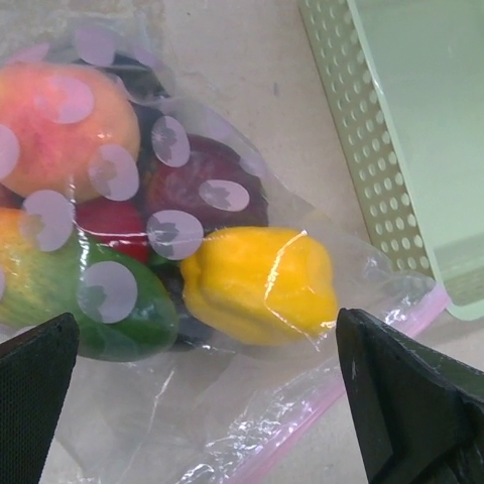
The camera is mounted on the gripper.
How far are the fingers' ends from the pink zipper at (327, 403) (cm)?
Roughly 14 centimetres
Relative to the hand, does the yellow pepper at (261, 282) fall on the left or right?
Right
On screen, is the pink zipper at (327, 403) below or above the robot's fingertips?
Below
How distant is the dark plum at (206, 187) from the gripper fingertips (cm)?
Roughly 9 centimetres
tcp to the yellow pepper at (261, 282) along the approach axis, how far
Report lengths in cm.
Roughly 6 centimetres
